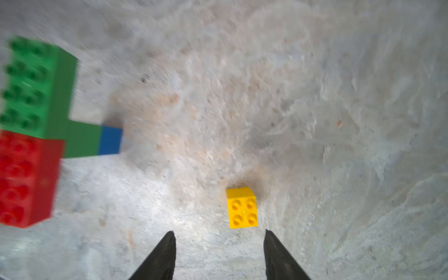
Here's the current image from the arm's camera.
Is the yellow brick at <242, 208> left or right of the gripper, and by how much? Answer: 2.7 cm right
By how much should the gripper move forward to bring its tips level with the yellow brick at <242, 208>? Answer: 6.7 cm
